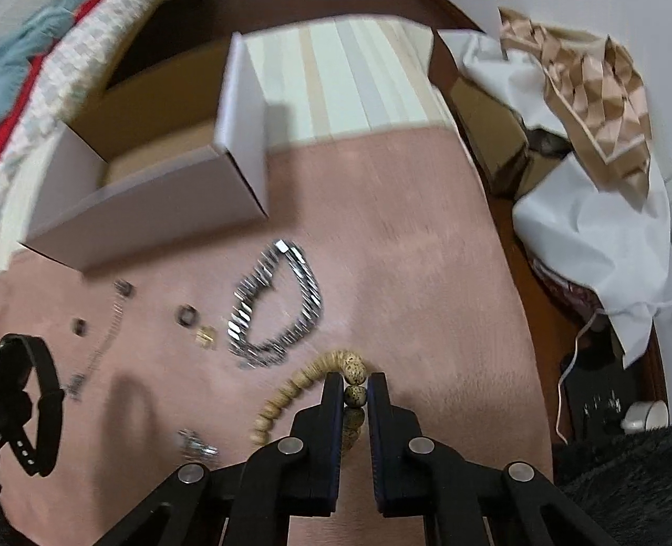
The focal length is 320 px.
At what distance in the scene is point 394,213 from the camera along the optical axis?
19.3 cm

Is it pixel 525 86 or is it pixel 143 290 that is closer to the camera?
pixel 143 290

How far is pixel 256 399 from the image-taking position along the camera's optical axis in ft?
0.542

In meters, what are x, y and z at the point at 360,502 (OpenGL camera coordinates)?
(0.012, -0.121, -0.141)

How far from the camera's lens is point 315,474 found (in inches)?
2.60

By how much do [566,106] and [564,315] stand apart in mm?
447

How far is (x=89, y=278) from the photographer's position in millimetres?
207

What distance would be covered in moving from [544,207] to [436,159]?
454 mm

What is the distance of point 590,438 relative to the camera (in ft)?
1.455

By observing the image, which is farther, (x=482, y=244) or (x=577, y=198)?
(x=577, y=198)

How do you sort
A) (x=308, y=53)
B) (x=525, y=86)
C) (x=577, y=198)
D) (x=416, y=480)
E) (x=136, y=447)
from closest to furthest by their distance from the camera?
(x=416, y=480)
(x=136, y=447)
(x=308, y=53)
(x=577, y=198)
(x=525, y=86)

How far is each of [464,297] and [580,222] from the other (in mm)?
487

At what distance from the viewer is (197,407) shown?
167mm

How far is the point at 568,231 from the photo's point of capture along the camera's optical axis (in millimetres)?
472

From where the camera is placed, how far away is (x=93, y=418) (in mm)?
169

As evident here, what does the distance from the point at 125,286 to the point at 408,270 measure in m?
0.193

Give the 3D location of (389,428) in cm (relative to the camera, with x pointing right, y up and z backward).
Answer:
(1.4, -4.1, -7.9)
